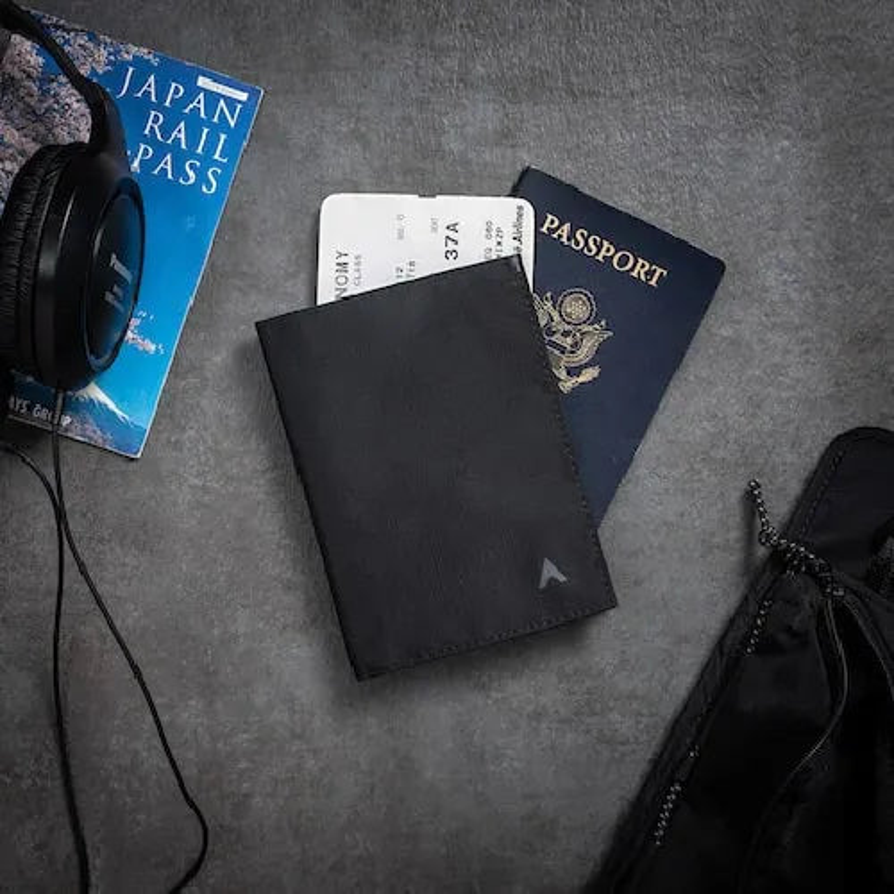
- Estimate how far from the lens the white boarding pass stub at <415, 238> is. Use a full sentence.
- The camera sees the white boarding pass stub at <415, 238> at a depth of 60.0 centimeters.
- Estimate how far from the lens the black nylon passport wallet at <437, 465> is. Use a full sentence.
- The camera sees the black nylon passport wallet at <437, 465> at a depth of 58.1 centimeters.
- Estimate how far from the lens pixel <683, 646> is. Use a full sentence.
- The camera sees pixel <683, 646> at a depth of 59.7 centimeters.
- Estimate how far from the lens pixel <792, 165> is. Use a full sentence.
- The camera sees pixel <792, 165> at a depth of 61.0 centimeters.
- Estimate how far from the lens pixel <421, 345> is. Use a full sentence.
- The camera sees pixel <421, 345> at a depth of 58.3 centimeters.
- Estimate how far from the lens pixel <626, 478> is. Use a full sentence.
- The camera sees pixel <626, 478> at a depth of 60.0 centimeters.
